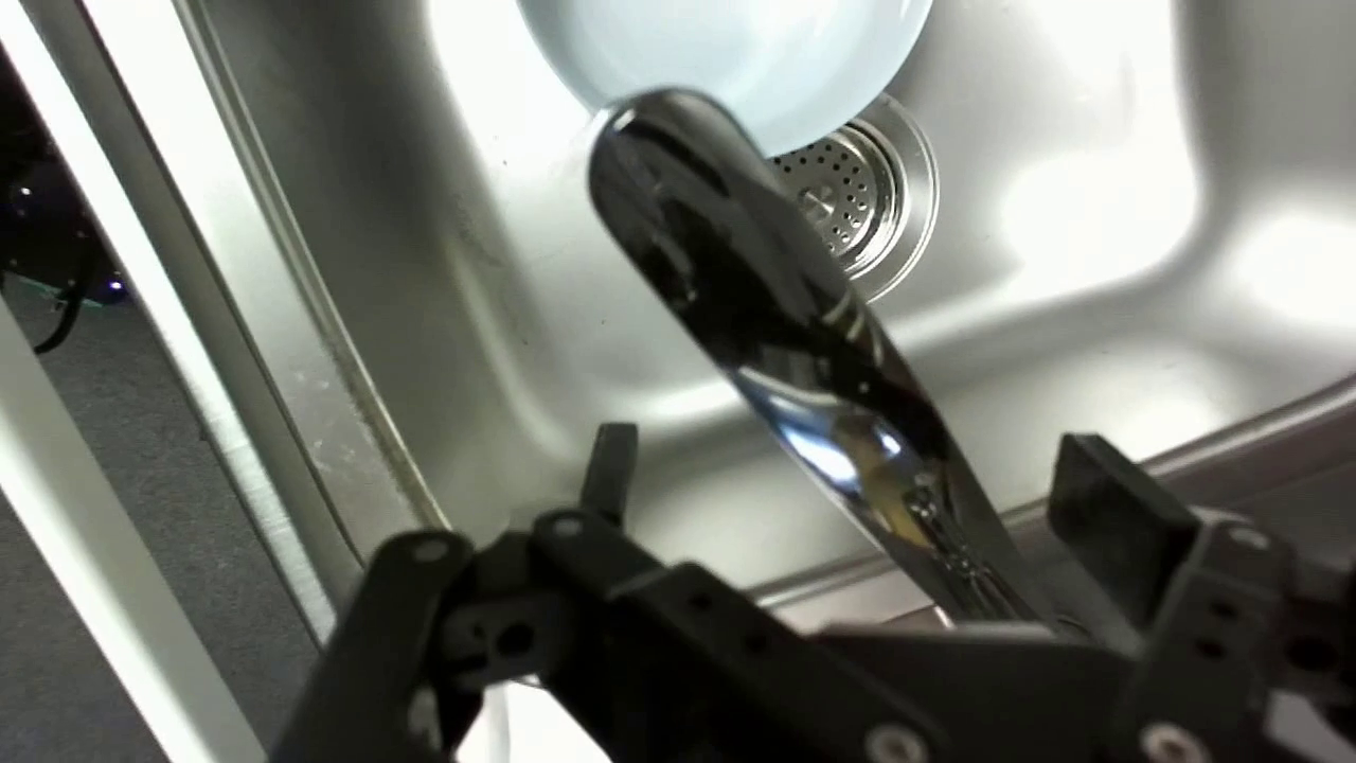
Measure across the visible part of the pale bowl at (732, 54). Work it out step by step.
True size ≈ 15.5 cm
Edge pixels: (559, 78), (891, 78)
Apparent size = 891 - 559 = 332 px
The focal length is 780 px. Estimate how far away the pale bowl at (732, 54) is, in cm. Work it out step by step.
Depth = focal length × true size / apparent size = 780 × 15.5 / 332 = 36.4 cm
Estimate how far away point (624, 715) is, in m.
0.10
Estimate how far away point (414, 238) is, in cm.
37.5
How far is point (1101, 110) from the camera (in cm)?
41.8
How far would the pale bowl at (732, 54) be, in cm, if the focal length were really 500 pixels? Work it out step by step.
Depth = focal length × true size / apparent size = 500 × 15.5 / 332 = 23.3 cm
